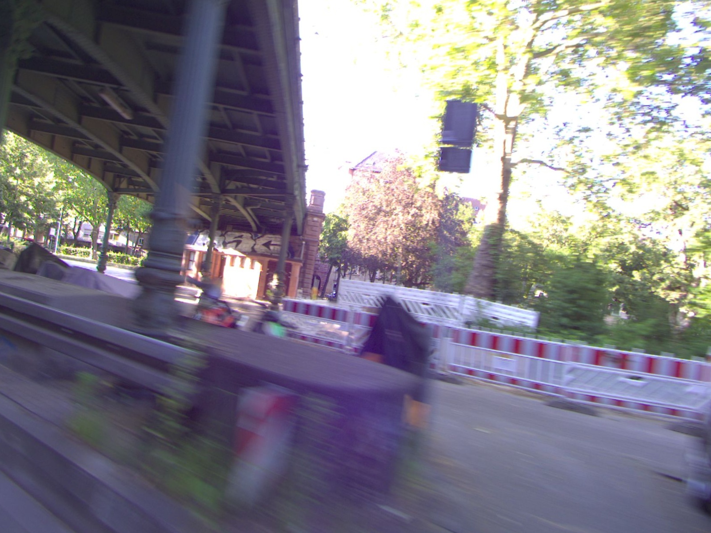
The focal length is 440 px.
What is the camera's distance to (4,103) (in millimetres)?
5955

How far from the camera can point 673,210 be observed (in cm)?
3745

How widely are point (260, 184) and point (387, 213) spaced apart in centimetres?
1931

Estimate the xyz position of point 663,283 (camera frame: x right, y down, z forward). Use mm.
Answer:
(24948, 1344, 36123)

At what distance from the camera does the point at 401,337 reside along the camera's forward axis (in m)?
4.13

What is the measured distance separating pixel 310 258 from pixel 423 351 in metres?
26.0

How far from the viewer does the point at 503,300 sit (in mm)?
14247

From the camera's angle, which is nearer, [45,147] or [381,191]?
[45,147]

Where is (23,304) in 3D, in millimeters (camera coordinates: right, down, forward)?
(-2932, 321, 3800)

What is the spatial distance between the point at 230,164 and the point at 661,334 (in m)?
15.3

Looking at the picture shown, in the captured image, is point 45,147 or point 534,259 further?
point 45,147

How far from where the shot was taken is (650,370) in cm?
727

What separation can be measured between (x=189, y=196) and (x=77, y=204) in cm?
5480

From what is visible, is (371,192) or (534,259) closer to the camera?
(534,259)

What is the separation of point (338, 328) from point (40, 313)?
11.1 m

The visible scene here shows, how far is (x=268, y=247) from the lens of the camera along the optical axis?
103ft

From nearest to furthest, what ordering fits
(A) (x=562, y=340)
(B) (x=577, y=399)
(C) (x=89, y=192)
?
(B) (x=577, y=399) < (A) (x=562, y=340) < (C) (x=89, y=192)

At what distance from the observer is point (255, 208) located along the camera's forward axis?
82.5 feet

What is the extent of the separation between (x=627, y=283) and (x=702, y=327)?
2719cm

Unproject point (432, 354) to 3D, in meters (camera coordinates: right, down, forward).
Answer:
(0.68, 0.74, 3.84)

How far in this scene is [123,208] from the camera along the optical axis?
163 feet

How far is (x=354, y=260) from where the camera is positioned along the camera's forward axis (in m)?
40.1

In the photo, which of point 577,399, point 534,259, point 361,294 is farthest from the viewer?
point 534,259
